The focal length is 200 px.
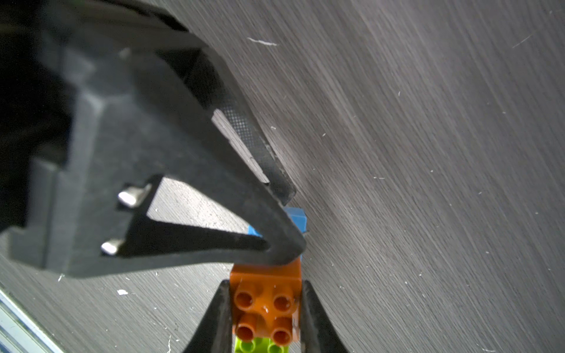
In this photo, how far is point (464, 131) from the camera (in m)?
0.155

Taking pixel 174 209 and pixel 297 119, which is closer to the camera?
pixel 297 119

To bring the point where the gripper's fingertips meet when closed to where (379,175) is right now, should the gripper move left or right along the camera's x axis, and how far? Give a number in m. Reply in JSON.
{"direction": "right", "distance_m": 0.082}

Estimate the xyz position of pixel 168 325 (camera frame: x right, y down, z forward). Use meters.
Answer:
(-0.117, 0.151, 0.216)

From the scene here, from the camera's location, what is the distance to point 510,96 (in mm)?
148

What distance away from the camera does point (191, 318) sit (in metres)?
0.211

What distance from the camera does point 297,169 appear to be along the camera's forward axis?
0.170m

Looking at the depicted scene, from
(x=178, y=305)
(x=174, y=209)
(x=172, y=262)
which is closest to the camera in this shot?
(x=172, y=262)

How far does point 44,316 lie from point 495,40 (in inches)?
19.60

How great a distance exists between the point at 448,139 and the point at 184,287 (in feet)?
0.894

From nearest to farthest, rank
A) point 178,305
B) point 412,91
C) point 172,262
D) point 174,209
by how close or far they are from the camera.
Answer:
point 172,262
point 412,91
point 174,209
point 178,305

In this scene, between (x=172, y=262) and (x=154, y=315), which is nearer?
(x=172, y=262)

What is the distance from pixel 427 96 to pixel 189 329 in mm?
305

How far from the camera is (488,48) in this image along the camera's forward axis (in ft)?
0.469

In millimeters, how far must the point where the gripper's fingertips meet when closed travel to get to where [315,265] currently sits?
101

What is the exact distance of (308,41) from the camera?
0.493ft

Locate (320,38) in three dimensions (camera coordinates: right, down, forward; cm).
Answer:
(3.4, -9.8, 14.9)

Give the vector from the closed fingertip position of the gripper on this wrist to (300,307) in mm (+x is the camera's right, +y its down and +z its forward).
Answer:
(5, -1, -13)

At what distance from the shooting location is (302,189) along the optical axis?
0.174 meters

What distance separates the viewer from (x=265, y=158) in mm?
102

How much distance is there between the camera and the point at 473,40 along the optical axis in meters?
0.143

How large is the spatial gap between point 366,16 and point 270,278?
0.176 metres

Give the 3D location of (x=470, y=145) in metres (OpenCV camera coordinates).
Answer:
(0.155, -0.023, 0.157)

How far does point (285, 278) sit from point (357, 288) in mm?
140

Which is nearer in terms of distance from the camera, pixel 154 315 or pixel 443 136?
pixel 443 136

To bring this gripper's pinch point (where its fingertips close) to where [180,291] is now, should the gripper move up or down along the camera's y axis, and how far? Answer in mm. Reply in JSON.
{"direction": "down", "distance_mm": 60}

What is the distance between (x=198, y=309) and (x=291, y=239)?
194 mm
